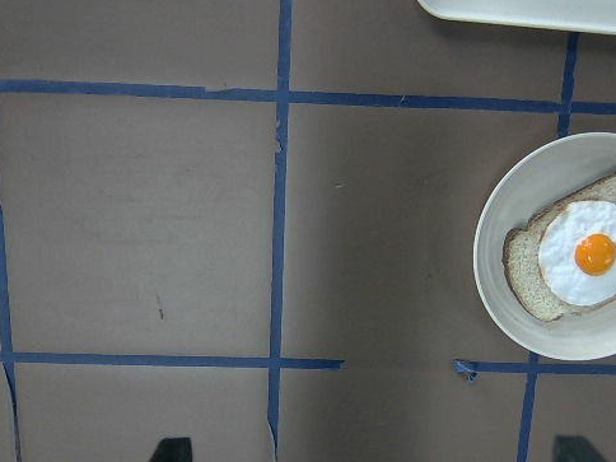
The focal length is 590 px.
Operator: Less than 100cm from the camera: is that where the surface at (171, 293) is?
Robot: Yes
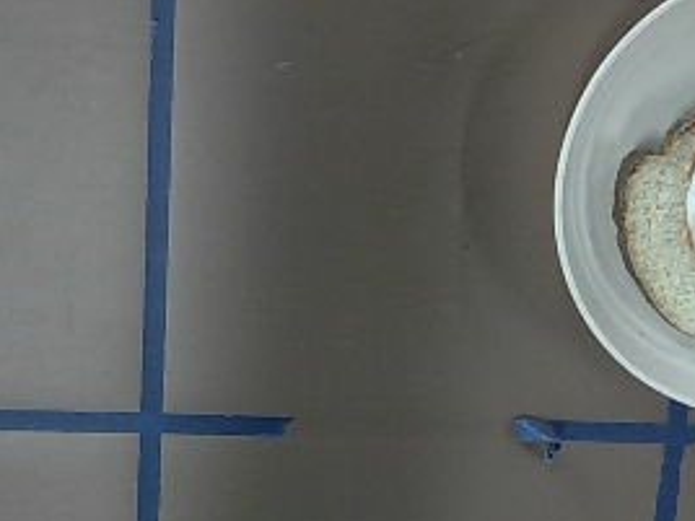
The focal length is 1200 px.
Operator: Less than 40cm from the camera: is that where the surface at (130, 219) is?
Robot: No
